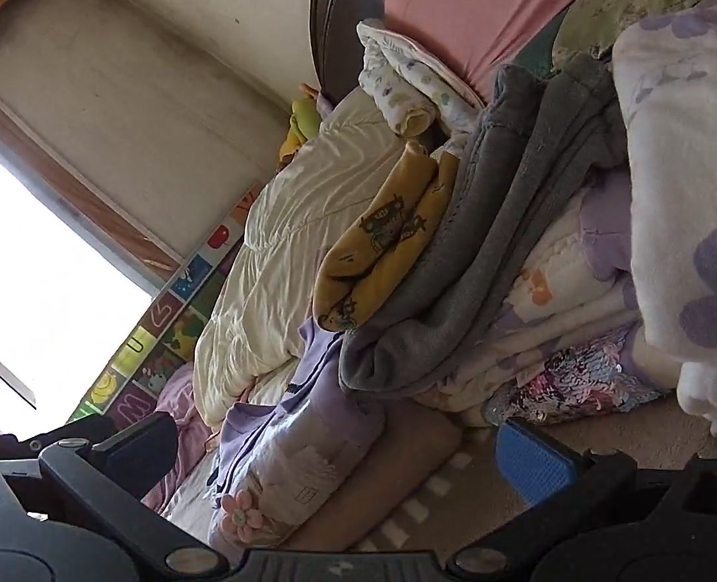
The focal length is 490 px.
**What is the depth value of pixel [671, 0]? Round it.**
28 cm.

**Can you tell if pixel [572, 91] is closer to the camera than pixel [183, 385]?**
Yes.

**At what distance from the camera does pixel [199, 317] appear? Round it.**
171 cm.

